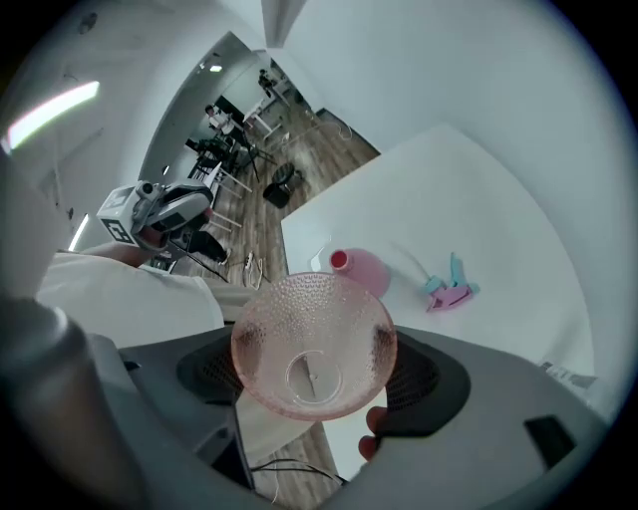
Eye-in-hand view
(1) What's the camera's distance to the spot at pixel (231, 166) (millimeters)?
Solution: 2954 mm
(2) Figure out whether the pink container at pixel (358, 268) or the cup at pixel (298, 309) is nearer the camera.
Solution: the cup
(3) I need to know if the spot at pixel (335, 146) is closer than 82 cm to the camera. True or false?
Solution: false
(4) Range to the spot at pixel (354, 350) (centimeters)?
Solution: 6.7 cm
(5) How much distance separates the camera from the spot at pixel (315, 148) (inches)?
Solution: 79.2 in
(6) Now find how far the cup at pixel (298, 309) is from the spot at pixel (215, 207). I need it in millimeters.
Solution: 4628 mm
